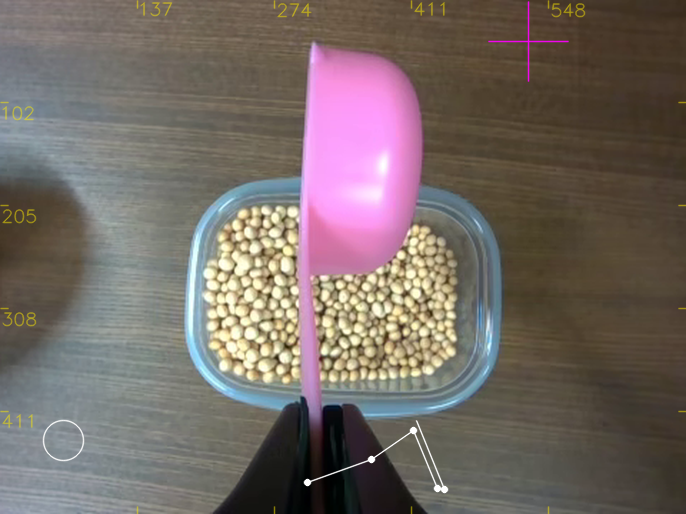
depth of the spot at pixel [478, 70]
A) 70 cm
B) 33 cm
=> B
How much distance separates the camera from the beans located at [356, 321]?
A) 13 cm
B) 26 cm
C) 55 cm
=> B
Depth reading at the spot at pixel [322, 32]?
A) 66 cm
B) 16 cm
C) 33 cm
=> C
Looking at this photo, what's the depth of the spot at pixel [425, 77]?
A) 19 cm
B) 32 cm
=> B
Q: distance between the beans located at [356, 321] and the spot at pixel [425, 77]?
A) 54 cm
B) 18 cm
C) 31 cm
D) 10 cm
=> B
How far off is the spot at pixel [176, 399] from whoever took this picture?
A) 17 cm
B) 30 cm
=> B
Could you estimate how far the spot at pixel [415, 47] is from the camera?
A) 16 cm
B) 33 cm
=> B
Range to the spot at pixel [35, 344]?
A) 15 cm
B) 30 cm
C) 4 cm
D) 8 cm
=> B
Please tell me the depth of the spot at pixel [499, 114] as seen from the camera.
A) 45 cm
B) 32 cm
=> B
